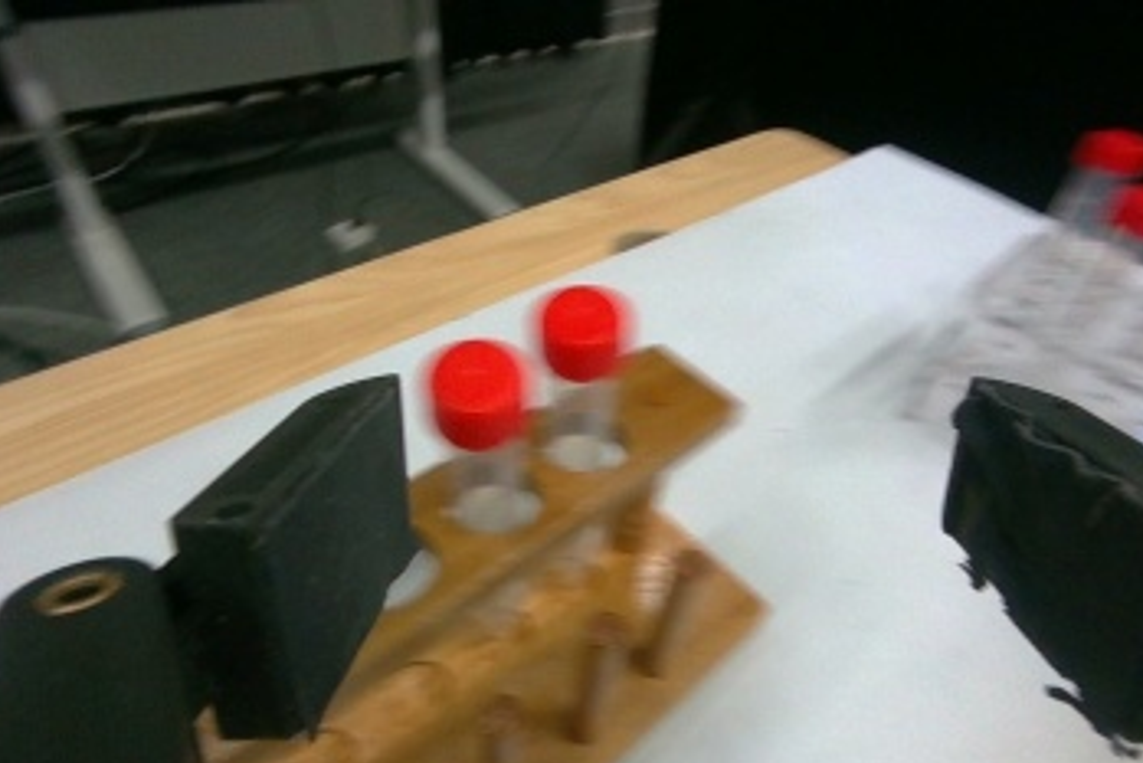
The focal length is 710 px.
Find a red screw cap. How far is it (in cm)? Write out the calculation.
Location: (476, 374)
Edge pixels: (476, 342), (476, 450)
Span in the image = 450 - 342 = 108 px
Real span ≈ 2.1 cm
Depth = focal length × real span / span in the image = 710 × 2.1 / 108 = 13.8 cm
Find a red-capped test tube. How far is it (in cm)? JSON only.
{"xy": [584, 325], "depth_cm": 15.1}
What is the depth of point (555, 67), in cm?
232.7
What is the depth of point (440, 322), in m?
0.39
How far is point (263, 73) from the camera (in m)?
1.46
